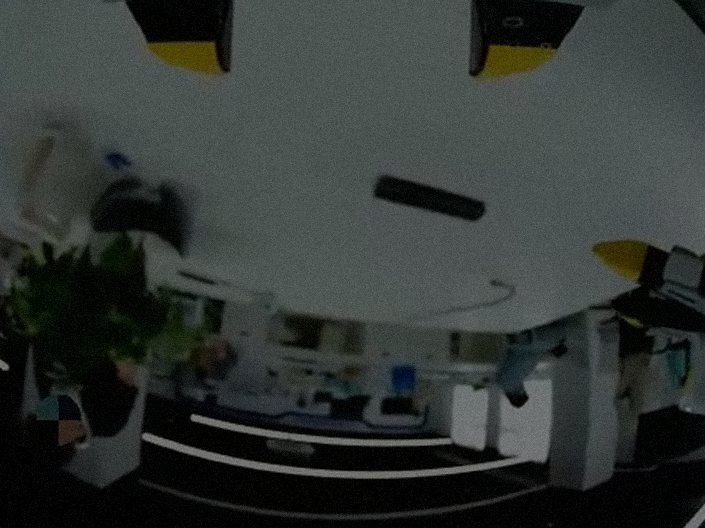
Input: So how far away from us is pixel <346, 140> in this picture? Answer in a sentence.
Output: Pixel <346, 140> sits about 334 millimeters away.
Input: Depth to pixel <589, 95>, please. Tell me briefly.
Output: Somewhere near 223 millimeters.
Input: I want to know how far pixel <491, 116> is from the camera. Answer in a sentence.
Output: The camera is 277 millimeters from pixel <491, 116>.
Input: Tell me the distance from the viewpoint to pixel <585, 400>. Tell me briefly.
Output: Looks like 3057 millimeters.
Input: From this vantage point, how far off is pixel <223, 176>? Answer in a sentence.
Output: The camera is 414 millimeters from pixel <223, 176>.
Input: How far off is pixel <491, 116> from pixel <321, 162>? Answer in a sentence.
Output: My estimate is 196 millimeters.
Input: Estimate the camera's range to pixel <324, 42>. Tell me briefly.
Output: 222 millimeters or so.
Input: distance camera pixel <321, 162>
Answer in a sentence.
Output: The camera is 375 millimeters from pixel <321, 162>.
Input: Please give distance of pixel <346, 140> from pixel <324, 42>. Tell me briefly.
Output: Best guess: 122 millimeters.
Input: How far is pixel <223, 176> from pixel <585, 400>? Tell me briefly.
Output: Roughly 4328 millimeters.
